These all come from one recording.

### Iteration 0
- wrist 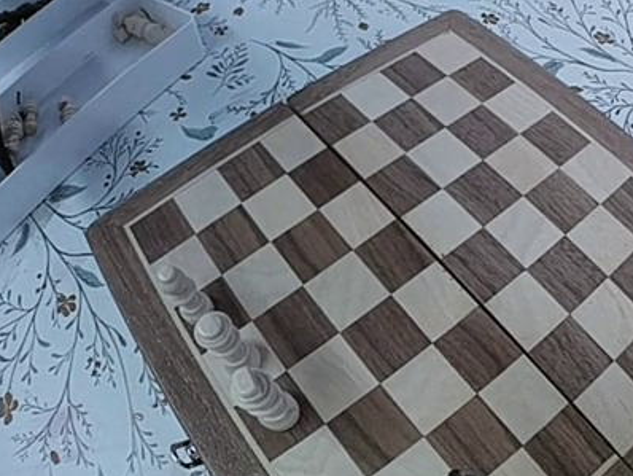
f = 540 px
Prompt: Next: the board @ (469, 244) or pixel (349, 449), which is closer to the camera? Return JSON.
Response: {"value": "pixel (349, 449)"}

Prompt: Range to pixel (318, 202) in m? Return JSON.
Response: {"value_m": 0.282}

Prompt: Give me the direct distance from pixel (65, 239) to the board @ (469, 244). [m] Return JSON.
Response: {"value_m": 0.250}


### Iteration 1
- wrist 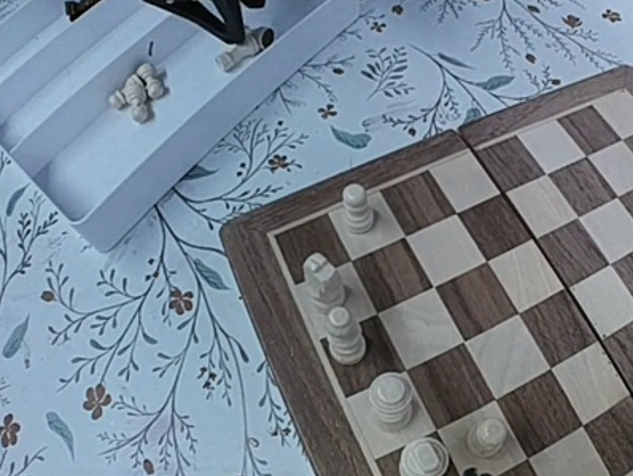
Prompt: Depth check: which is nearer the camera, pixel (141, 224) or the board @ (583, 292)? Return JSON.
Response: {"value": "board @ (583, 292)"}

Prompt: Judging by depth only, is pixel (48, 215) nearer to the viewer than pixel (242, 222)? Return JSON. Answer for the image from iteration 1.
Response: {"value": false}

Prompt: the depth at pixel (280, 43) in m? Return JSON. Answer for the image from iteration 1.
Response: {"value_m": 0.340}


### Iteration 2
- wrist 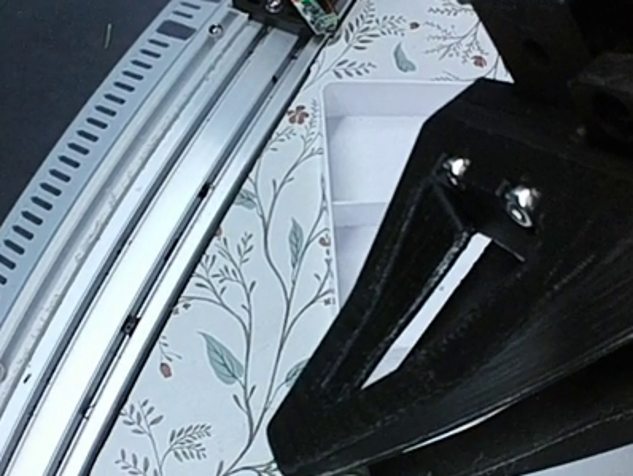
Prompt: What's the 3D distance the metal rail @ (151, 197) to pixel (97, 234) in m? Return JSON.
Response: {"value_m": 0.041}

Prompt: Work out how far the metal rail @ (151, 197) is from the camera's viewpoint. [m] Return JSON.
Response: {"value_m": 0.326}


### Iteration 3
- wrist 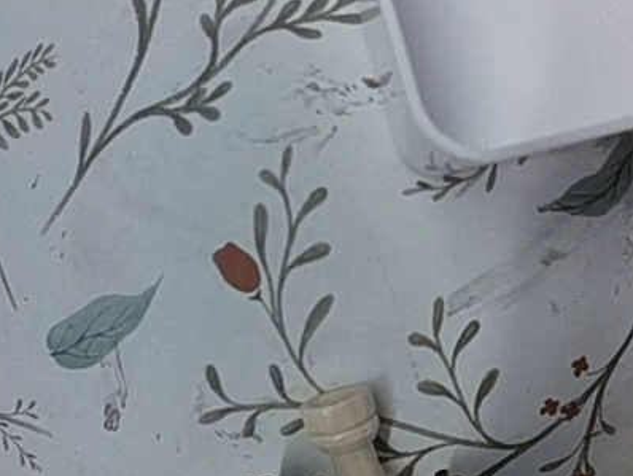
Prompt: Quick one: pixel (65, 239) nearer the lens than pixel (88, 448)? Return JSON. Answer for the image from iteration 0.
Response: {"value": false}

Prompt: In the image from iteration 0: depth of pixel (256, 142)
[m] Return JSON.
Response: {"value_m": 0.309}

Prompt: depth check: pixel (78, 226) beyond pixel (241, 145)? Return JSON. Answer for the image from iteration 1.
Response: {"value": false}

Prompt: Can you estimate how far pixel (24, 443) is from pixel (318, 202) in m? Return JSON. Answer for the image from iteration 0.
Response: {"value_m": 0.216}

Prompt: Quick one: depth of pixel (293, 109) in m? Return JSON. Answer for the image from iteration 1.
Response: {"value_m": 0.353}

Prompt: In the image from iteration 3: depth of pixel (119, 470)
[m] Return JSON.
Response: {"value_m": 0.107}

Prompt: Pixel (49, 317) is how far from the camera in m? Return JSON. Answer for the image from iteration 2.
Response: {"value_m": 0.292}

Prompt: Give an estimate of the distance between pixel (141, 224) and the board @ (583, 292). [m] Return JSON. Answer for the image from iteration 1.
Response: {"value_m": 0.254}

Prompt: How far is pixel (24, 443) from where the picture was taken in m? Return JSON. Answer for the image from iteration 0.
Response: {"value_m": 0.263}

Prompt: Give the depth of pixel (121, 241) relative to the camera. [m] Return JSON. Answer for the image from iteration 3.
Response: {"value_m": 0.106}

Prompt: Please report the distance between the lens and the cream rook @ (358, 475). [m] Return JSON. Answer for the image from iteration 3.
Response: {"value_m": 0.100}

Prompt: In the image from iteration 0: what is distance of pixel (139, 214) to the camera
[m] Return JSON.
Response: {"value_m": 0.298}

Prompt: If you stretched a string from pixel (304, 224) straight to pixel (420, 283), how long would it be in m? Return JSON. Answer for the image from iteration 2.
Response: {"value_m": 0.220}

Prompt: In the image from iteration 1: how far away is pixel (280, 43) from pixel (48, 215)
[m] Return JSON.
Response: {"value_m": 0.193}

